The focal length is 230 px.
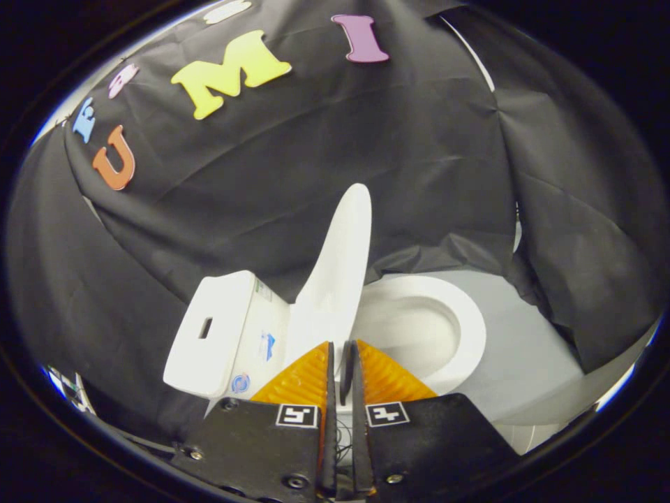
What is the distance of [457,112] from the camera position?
21.82 inches

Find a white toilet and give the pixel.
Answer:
(308, 327)

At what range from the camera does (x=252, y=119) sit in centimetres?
62.8

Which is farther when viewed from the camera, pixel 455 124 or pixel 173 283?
pixel 173 283

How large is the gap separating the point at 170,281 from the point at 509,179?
1.82 m

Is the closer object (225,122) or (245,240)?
(225,122)

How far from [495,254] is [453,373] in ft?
2.80

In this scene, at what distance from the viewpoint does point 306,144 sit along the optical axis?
74.0 cm

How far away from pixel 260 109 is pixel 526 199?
1022mm

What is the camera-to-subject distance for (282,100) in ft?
1.93

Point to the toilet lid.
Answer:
[339, 280]

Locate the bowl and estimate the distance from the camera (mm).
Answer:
[412,327], 574 mm

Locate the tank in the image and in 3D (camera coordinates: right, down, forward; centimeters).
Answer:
[217,335], at (-24.4, 19.7, 38.7)

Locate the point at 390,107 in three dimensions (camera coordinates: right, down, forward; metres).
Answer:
(0.196, -0.605, 0.636)

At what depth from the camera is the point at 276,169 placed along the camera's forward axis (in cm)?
80.3

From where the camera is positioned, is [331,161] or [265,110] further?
[331,161]

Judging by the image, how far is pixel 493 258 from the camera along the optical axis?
934 mm

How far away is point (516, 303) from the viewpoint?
2.313 feet

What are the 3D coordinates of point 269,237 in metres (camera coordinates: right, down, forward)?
(-0.314, -0.079, 1.050)

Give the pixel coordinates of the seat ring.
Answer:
[467,327]

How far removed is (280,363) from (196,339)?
20.8 cm

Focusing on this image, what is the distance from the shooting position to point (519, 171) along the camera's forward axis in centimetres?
51.8
